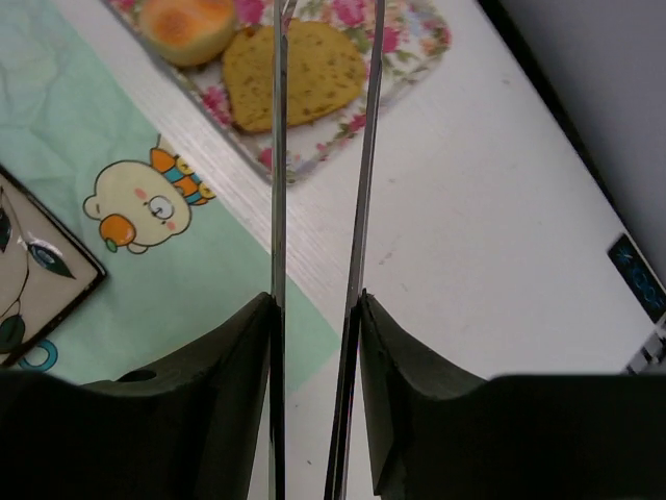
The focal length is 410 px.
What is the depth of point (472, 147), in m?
0.382
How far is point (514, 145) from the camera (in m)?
0.394
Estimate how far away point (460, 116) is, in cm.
37.8
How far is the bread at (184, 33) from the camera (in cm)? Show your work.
Real size ≈ 6.0 cm
Opposite edges: (143, 33), (233, 33)
Apparent size = 233 − 143 = 90 px
Depth = focal length × real size / apparent size = 410 × 6.0 / 90 = 27.3 cm
